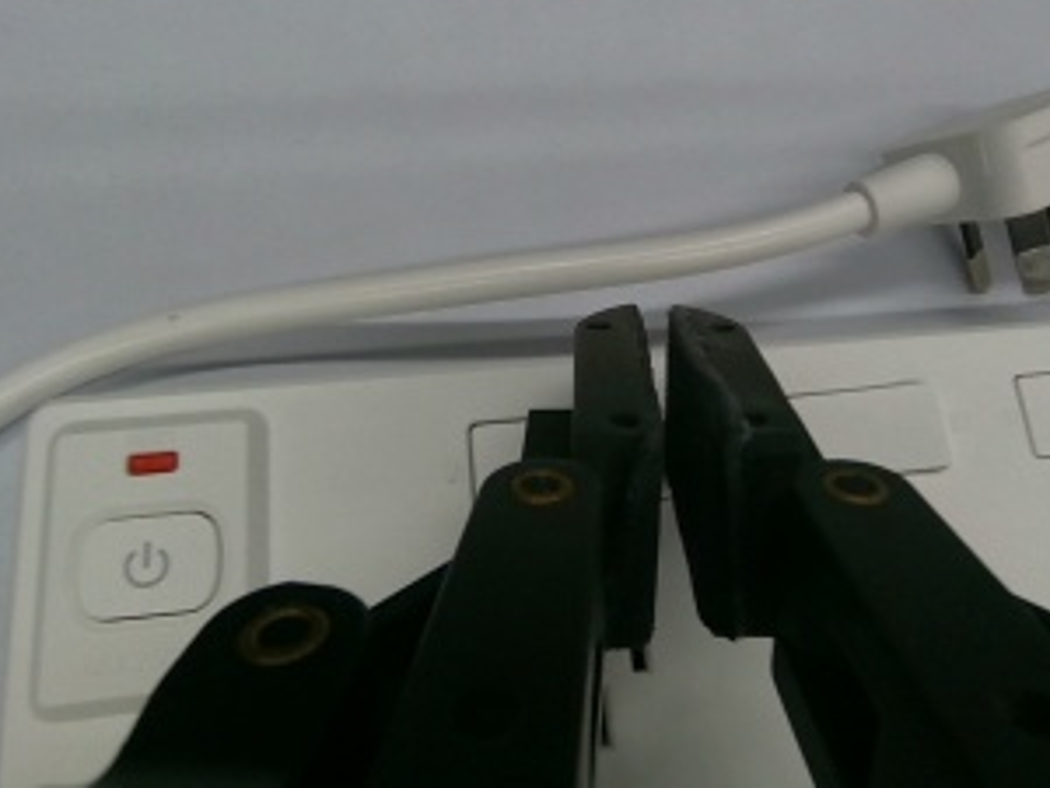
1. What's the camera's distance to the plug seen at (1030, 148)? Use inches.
4.9 inches.
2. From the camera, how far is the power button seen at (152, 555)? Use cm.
10.1 centimeters.
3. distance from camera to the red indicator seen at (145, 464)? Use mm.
104 millimeters.
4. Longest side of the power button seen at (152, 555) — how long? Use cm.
1.8 centimeters.
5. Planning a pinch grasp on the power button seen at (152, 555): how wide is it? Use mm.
12 millimeters.
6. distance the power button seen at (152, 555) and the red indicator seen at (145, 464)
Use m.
0.013 meters.
